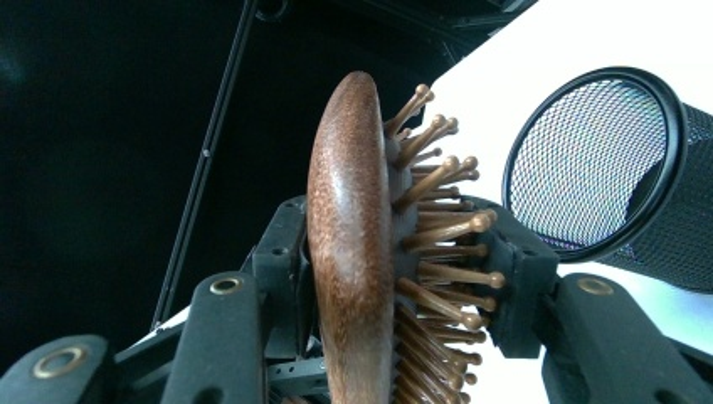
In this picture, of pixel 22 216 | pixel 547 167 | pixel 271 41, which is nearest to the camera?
pixel 547 167

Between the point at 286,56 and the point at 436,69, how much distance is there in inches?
24.96

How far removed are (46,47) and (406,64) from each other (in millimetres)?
1220

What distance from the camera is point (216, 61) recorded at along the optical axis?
4.062 ft

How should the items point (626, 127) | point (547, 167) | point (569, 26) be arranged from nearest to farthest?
point (626, 127) → point (547, 167) → point (569, 26)

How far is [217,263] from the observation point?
1.219 meters

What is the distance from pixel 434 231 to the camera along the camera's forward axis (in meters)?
0.085

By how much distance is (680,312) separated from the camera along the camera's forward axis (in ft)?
0.641

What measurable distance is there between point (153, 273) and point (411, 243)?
130.6cm

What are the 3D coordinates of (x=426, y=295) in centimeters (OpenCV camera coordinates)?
(1.6, 2.1, 8.1)

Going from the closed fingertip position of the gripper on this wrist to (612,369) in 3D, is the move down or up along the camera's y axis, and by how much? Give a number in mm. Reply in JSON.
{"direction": "down", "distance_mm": 17}

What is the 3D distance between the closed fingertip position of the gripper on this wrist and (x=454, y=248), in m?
0.027

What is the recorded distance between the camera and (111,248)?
1150mm

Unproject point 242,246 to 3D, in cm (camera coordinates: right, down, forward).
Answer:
(-38.7, 15.5, 125.2)

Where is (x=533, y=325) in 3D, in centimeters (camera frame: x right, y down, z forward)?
(3.8, 2.7, 7.7)

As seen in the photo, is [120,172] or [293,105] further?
[293,105]

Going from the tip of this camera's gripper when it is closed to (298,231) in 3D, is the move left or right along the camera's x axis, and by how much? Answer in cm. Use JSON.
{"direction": "left", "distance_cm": 2.3}

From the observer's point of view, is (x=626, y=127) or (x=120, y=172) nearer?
(x=626, y=127)

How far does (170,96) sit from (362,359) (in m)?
1.329

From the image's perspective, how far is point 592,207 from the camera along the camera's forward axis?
206 millimetres

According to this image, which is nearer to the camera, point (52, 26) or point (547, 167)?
point (547, 167)

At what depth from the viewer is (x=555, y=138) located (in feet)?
0.653

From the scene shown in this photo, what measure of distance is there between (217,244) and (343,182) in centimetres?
124.8

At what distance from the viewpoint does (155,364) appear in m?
0.067

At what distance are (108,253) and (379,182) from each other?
4.413ft

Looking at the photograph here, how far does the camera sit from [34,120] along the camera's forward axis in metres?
1.085

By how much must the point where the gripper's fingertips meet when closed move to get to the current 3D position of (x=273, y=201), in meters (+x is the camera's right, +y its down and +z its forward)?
(-0.301, -0.007, 1.185)
